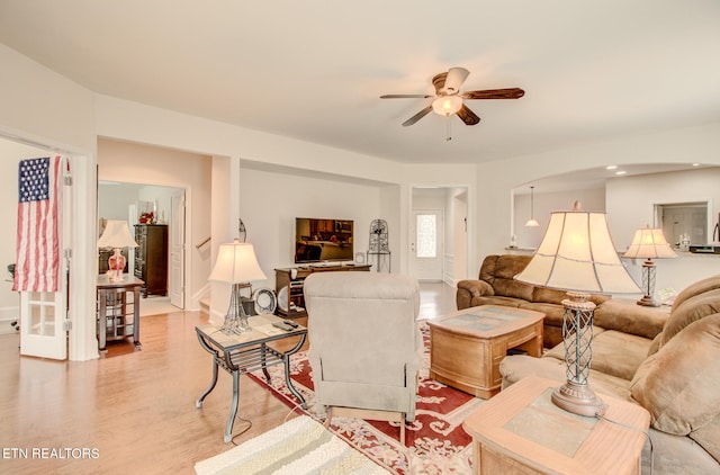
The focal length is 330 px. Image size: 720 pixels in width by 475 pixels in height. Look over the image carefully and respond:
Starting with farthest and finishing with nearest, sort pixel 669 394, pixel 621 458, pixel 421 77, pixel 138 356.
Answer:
pixel 138 356 > pixel 421 77 > pixel 669 394 > pixel 621 458

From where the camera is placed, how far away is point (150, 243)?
21.0ft

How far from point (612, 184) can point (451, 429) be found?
7.37 meters

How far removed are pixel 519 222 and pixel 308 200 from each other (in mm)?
6865

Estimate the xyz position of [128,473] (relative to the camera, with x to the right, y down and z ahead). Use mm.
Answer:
(-1232, 1256, 1779)

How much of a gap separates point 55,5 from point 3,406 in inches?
109

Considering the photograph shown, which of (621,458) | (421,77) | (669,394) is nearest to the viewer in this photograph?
(621,458)

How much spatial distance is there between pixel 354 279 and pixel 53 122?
3095 mm

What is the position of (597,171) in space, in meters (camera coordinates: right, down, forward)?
(4.39, -1.21, 6.16)

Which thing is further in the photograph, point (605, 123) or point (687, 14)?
point (605, 123)

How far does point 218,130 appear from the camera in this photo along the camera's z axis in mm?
4117

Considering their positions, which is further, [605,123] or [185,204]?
[185,204]

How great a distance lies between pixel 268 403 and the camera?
2.51m

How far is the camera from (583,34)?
2240 millimetres

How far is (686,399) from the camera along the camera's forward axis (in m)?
1.23

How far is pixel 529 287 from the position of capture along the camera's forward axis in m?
4.27

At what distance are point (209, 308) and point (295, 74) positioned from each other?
3.54 metres

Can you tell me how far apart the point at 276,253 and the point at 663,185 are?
7.55m

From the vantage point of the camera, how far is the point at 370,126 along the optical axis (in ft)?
13.7

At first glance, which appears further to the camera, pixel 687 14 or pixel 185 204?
pixel 185 204

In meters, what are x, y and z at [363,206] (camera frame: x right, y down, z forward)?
(0.08, -0.61, 6.63)

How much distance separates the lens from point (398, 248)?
6.26 metres

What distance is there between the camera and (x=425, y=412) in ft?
7.90
